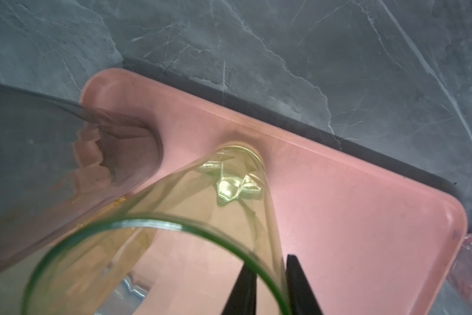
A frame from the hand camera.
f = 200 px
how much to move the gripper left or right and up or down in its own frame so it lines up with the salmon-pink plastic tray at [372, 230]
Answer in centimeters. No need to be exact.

Aligning the claw with the salmon-pink plastic tray at [372, 230] in gripper coordinates takes 11 cm to the right and 7 cm down.

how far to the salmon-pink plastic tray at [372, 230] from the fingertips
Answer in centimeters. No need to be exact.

About 16 cm from the salmon-pink plastic tray at [372, 230].

